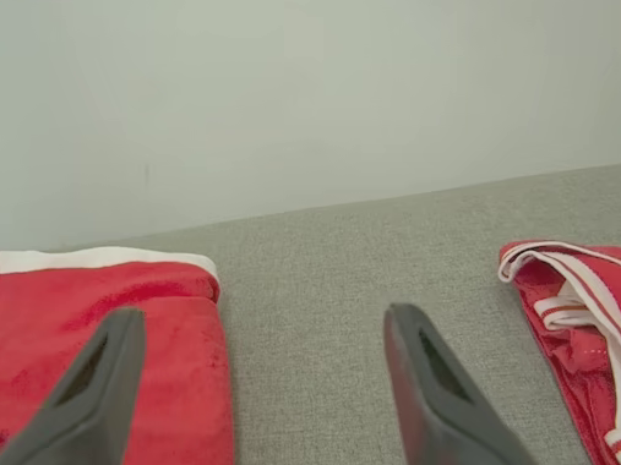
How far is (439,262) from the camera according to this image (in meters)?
0.36

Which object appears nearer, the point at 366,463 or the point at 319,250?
the point at 366,463

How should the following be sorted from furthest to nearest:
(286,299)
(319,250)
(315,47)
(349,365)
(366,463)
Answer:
(315,47) → (319,250) → (286,299) → (349,365) → (366,463)

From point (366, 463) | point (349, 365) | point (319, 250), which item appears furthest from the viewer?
point (319, 250)

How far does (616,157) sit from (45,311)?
0.59m

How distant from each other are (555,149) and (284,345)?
17.82 inches

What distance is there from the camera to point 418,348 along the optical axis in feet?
0.32

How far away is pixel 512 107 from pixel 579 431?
0.45 m

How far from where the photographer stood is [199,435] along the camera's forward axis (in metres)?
0.22

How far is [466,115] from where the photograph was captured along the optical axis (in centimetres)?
62.6

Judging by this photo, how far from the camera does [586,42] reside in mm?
601

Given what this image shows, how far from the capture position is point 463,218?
0.41 meters

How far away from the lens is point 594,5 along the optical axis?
589mm

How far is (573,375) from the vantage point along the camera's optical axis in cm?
24.3

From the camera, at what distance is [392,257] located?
0.37 m

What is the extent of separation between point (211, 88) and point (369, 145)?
0.555 feet

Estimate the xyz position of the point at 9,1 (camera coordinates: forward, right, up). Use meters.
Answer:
(0.570, -0.286, 0.216)

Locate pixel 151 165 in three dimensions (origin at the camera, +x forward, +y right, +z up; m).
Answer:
(0.636, -0.173, 0.070)

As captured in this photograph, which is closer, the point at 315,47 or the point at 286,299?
the point at 286,299

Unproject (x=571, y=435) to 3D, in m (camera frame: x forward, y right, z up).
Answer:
(0.228, 0.101, -0.079)

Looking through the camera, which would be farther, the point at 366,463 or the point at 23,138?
the point at 23,138

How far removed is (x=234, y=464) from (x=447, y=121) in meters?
0.47

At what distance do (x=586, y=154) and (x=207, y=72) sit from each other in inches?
15.59
